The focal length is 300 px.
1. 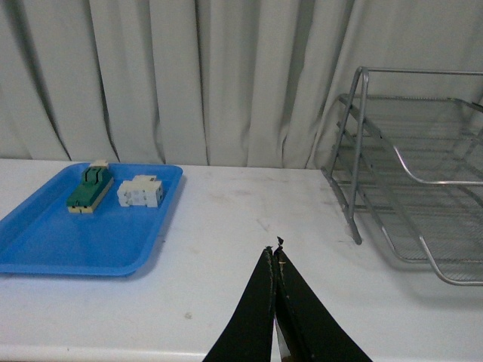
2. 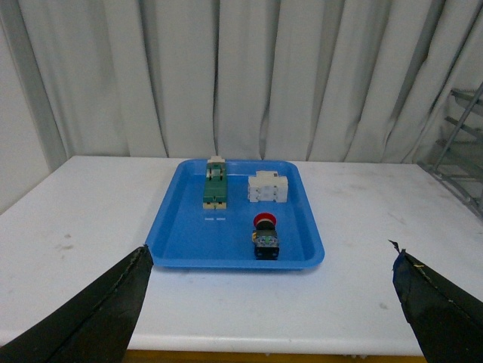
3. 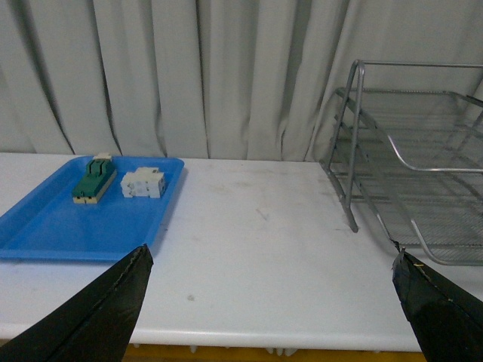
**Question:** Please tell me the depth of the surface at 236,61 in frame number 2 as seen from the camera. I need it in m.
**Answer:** Approximately 0.617 metres

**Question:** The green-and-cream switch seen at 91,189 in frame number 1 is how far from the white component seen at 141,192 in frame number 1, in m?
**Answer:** Approximately 0.103 metres

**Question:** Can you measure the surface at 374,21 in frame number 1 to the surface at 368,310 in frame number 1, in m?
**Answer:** Approximately 0.510 metres

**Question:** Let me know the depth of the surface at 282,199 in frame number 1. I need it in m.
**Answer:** Approximately 0.635 metres

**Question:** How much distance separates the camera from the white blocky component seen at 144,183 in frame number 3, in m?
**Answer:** Approximately 0.594 metres

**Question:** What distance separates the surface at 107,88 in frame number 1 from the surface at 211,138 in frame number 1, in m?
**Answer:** Approximately 0.246 metres

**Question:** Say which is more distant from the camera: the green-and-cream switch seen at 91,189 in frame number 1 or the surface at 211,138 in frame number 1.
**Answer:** The surface at 211,138 in frame number 1

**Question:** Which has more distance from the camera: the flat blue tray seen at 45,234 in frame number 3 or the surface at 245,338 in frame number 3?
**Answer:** The flat blue tray seen at 45,234 in frame number 3

